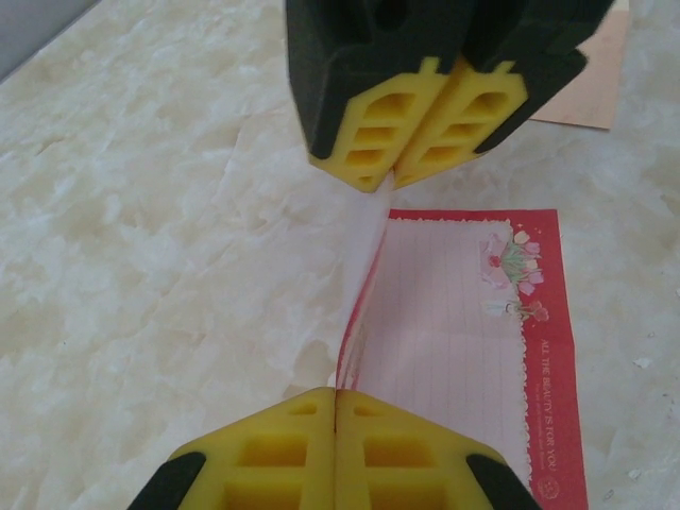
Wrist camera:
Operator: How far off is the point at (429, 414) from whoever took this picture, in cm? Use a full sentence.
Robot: The camera sees the point at (429, 414) at a depth of 22.5 cm.
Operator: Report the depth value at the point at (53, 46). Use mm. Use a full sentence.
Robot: The depth of the point at (53, 46) is 414 mm.
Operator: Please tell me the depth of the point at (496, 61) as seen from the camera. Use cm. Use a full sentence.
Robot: In this image, the depth of the point at (496, 61) is roughly 8.1 cm.
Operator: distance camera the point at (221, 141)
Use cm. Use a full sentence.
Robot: The point at (221, 141) is at a depth of 32.7 cm.
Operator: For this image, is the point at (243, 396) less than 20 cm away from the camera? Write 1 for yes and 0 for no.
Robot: 0
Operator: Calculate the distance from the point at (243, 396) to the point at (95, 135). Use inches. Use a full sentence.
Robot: The Euclidean distance from the point at (243, 396) to the point at (95, 135) measures 10.4 in.
